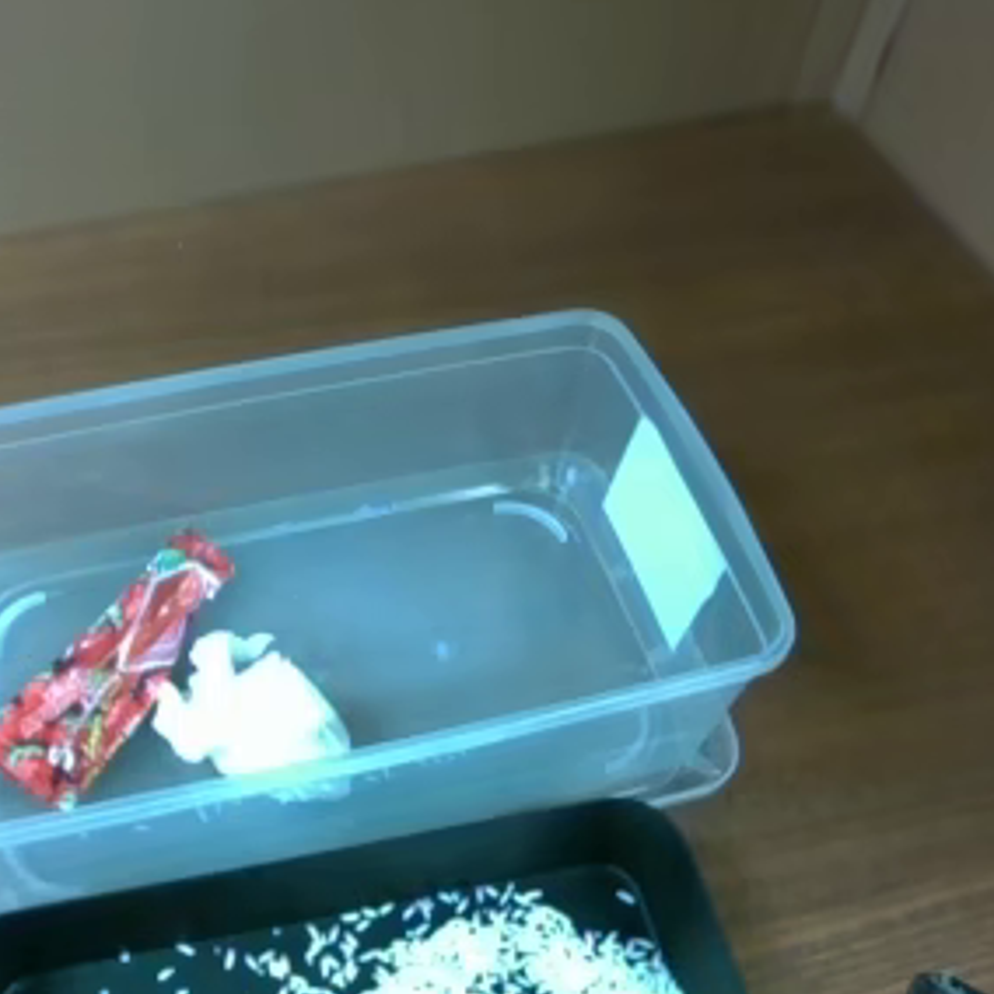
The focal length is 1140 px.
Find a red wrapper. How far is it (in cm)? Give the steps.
Position in the image: (78, 712)
Edge pixels: (18, 779), (213, 546)
Span in the image = √((213 − 18)² + (779 − 546)²) = 304 px
Real span ≈ 13.0 cm
Distance = focal length × real span / span in the image = 1140 × 13.0 / 304 = 48.8 cm
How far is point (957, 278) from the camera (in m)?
0.65
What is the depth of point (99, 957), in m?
0.42
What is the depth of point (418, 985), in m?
0.42
